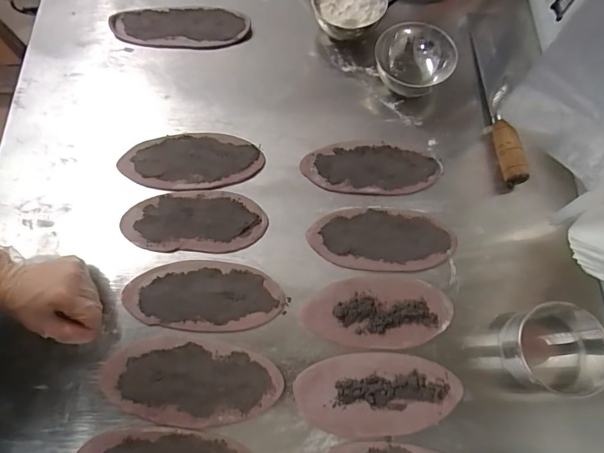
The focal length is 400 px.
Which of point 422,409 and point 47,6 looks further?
point 47,6

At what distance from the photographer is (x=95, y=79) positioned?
1.963 feet

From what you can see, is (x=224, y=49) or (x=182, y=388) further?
(x=224, y=49)

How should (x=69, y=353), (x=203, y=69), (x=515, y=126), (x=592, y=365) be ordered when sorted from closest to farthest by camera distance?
(x=592, y=365) → (x=69, y=353) → (x=515, y=126) → (x=203, y=69)

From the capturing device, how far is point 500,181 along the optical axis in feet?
1.811

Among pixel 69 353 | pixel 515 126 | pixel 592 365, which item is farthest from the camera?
pixel 515 126

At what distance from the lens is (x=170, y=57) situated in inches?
24.24

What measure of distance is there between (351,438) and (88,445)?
287 mm

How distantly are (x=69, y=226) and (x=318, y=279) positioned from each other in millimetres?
338

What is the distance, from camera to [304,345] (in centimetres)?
47.7

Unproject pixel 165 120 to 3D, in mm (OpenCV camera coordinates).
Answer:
(-195, -152, 574)

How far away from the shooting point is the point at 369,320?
0.480 m

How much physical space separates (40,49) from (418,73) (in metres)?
0.581

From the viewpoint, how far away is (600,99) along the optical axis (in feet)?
1.429

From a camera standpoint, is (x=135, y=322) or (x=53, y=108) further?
(x=53, y=108)

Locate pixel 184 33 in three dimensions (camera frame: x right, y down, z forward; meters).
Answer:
(-0.183, -0.302, 0.627)

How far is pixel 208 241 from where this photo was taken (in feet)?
1.684

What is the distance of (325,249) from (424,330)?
15.3 centimetres

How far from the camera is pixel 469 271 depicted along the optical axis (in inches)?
28.63

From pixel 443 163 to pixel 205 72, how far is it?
375 millimetres

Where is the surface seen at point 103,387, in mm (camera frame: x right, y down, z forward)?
(-226, 184, 458)

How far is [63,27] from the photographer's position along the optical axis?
0.647 m

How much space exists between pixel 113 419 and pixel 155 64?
0.491m
